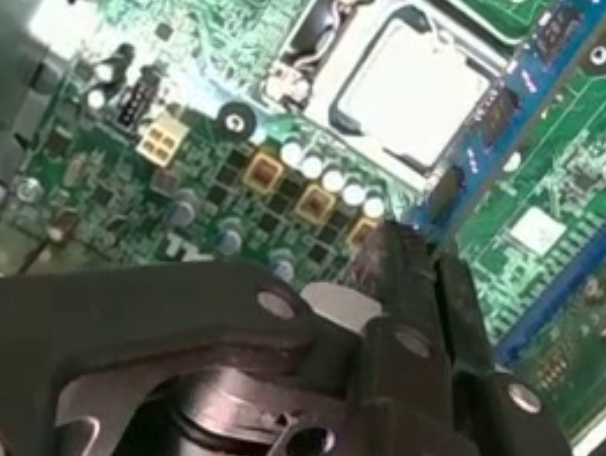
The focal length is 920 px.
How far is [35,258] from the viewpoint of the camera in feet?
0.979

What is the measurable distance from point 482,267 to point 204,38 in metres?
0.108

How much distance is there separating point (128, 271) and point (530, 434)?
0.056 m

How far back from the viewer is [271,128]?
27.7 cm

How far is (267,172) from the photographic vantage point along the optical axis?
0.278m

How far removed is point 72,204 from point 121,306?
0.201 metres

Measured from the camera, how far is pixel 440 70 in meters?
0.260

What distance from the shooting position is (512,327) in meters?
0.294

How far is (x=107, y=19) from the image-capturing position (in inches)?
10.71

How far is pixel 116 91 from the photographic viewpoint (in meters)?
0.279

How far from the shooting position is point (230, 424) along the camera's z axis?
4.47 inches

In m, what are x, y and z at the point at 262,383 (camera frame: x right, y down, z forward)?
(-0.005, 0.019, 0.112)

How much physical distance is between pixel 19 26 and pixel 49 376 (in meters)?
0.177

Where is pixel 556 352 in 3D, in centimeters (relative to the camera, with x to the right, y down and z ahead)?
(7.4, 3.6, 26.2)

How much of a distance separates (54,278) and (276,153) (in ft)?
0.591

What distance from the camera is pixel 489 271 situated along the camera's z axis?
0.948 ft

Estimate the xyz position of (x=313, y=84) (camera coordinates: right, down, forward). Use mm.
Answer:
(3, -40, 267)
